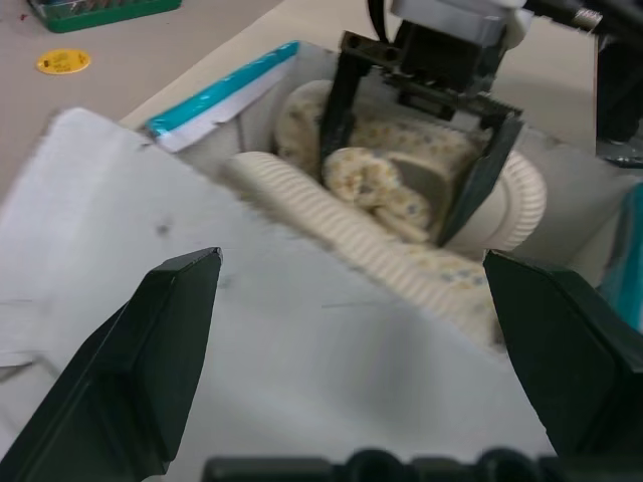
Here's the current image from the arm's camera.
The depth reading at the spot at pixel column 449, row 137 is 190 mm.
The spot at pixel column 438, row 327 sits 106 mm from the camera.
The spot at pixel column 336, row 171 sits 189 mm from the camera.
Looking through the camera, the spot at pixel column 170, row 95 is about 343 mm away.
